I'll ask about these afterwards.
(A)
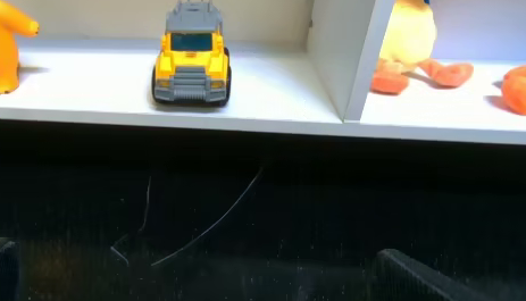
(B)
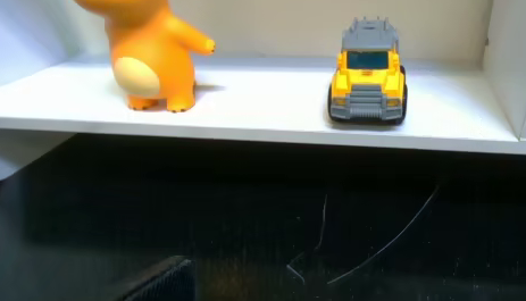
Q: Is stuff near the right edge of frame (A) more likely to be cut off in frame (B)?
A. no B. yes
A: B
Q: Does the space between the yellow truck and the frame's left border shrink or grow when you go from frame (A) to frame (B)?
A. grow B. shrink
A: A
